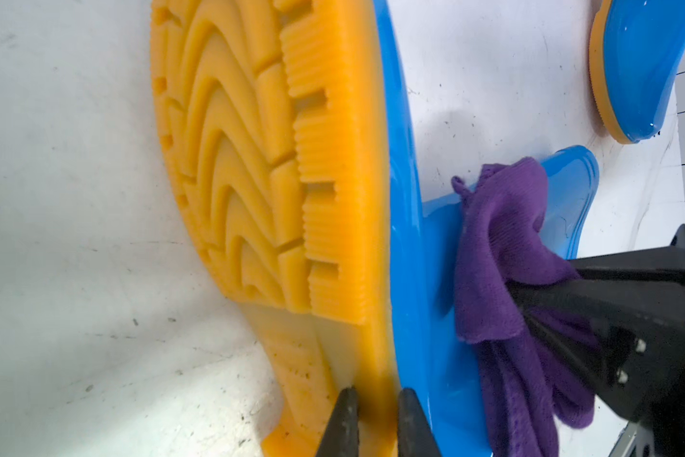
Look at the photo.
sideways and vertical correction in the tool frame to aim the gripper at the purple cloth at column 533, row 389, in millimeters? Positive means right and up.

[77, -45]

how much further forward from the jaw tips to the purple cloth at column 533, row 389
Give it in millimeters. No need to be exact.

37

